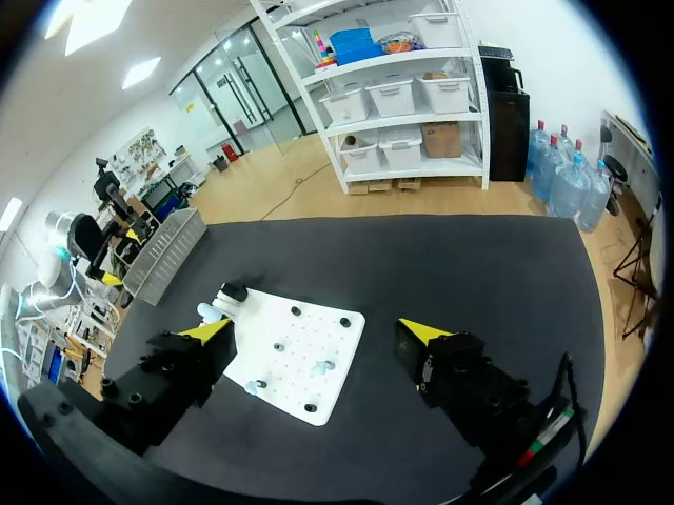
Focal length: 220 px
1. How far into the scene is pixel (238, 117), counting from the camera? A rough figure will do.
339 cm
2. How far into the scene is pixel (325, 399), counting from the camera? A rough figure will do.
22 cm
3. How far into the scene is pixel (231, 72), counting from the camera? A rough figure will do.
265 cm
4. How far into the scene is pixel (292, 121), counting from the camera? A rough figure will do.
325 cm
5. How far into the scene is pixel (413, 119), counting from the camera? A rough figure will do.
113 cm
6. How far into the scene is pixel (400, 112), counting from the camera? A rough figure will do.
114 cm
